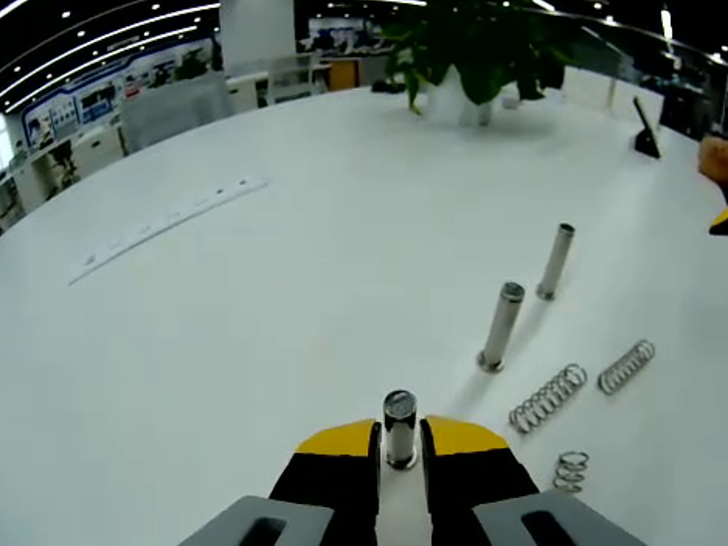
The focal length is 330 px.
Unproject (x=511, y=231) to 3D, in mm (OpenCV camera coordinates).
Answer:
(139, -39, 287)

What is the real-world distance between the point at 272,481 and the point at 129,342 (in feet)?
0.54

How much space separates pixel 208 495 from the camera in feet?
0.42

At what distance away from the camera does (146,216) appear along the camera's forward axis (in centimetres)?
37.7

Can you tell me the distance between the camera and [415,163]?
0.43m

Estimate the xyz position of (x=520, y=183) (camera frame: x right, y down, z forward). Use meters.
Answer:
(0.196, -0.113, 0.371)

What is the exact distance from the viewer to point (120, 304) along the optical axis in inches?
9.59

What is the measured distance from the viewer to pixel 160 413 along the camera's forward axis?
0.538 ft

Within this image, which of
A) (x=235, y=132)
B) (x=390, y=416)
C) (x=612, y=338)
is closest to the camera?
(x=390, y=416)

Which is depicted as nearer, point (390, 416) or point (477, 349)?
point (390, 416)

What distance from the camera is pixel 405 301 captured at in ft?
0.75

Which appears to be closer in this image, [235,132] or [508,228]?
[508,228]

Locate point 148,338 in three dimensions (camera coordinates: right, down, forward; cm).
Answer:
(-16.8, 5.1, 21.2)

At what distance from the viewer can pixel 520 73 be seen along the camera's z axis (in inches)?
18.81

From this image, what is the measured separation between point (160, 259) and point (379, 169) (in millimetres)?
290

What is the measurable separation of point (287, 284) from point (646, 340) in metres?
0.27

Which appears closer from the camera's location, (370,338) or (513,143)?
(370,338)

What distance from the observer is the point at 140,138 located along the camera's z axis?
93.0 centimetres

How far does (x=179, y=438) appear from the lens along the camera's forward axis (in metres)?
0.15

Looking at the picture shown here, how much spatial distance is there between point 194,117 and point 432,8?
97.3cm

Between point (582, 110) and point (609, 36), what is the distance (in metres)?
5.01

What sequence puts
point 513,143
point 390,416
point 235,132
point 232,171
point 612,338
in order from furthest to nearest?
point 235,132, point 513,143, point 232,171, point 612,338, point 390,416

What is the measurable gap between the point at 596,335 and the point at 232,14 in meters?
5.69
